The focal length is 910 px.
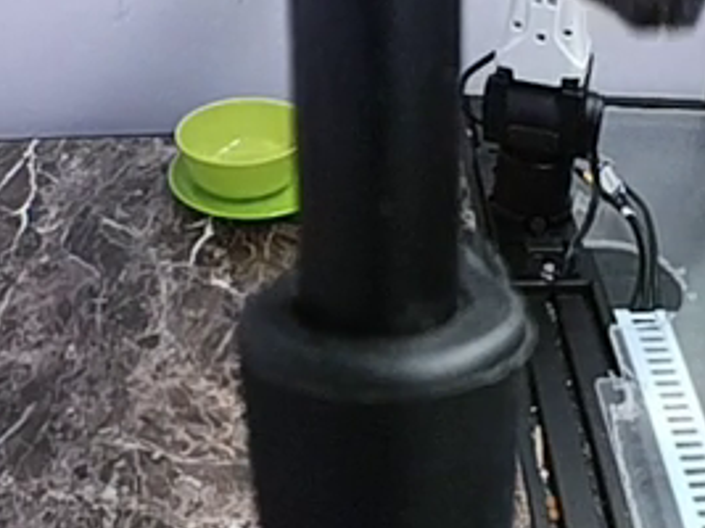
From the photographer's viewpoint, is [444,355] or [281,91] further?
[281,91]

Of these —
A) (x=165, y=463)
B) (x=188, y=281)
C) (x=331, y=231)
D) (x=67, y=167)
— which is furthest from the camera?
(x=67, y=167)

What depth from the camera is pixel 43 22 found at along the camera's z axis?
855mm

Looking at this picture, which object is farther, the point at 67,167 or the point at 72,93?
the point at 72,93

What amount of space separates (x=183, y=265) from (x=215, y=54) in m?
0.282

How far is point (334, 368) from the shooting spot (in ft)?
0.163

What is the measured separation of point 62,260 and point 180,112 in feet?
0.889

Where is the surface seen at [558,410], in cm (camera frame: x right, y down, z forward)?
(13.2, 9.3, 56.5)

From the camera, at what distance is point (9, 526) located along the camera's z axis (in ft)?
1.599

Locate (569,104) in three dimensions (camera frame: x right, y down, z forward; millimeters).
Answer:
(149, -111, 610)

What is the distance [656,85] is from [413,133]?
3.077 feet

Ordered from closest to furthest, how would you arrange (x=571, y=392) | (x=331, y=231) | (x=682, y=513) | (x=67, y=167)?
(x=331, y=231) → (x=682, y=513) → (x=571, y=392) → (x=67, y=167)

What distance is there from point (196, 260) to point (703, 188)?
1.475 feet

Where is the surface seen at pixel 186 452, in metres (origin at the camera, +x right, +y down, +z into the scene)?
(-0.101, 0.114, 0.536)

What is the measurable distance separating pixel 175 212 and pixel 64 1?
0.276 metres

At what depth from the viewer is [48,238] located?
713 millimetres

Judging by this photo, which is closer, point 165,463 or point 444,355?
point 444,355

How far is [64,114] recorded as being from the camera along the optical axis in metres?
0.913

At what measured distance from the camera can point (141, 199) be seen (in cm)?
75.7

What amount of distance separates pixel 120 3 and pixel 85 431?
46.9 cm

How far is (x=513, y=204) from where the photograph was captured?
27.44 inches

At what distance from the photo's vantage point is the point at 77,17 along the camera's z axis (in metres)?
0.852

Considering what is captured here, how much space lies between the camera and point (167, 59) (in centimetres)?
87.8
